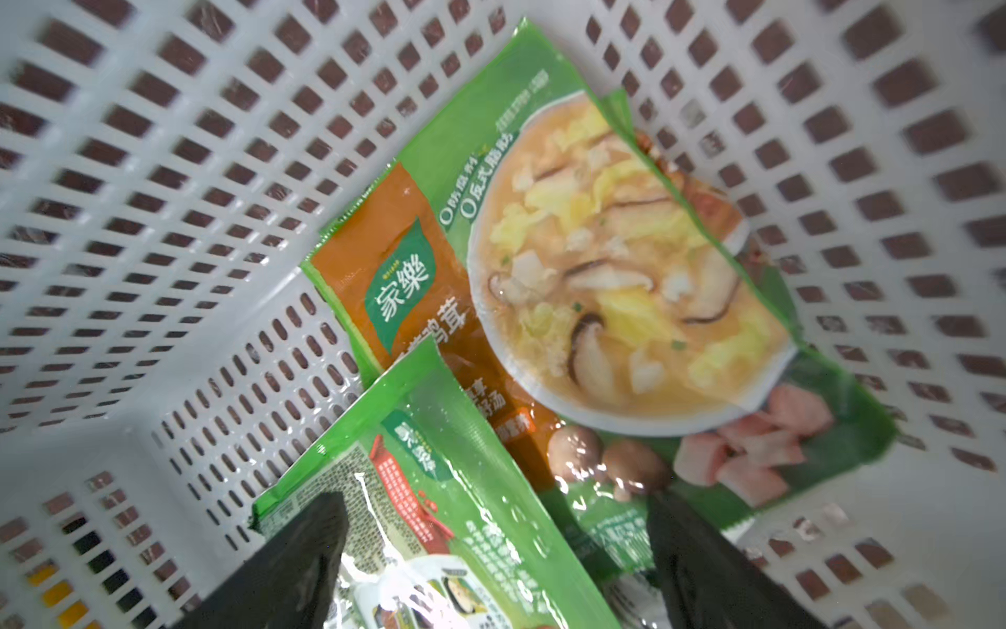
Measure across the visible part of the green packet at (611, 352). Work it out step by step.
Real span ≈ 15.6 cm
Edge pixels: (400, 153), (772, 505)
Span in the image = √((772 - 400)² + (505 - 153)²) = 512 px
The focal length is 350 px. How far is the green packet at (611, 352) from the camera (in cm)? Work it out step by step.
Depth = focal length × real span / span in the image = 350 × 15.6 / 512 = 10.7 cm
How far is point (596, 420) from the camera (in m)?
0.10
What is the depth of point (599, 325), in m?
0.10
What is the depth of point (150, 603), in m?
0.17
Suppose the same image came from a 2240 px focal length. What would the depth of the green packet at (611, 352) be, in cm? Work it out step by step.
Depth = focal length × real span / span in the image = 2240 × 15.6 / 512 = 68.2 cm
